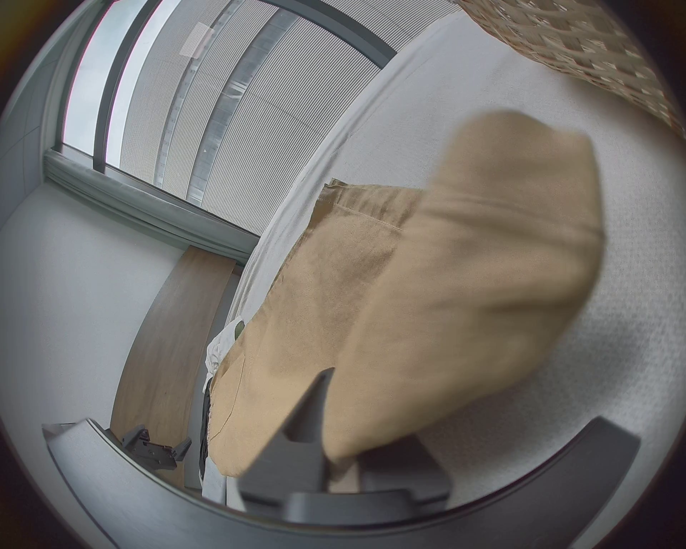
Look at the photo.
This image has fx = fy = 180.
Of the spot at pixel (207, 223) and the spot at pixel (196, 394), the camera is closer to the spot at pixel (196, 394).
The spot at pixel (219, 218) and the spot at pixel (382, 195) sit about 56 in from each other.
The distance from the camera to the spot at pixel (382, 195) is 4 in.
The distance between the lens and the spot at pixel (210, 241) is 44 in.
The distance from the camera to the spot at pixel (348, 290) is 4 in.
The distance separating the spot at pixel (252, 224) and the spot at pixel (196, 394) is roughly 43 in.
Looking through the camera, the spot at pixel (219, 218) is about 45 in away.
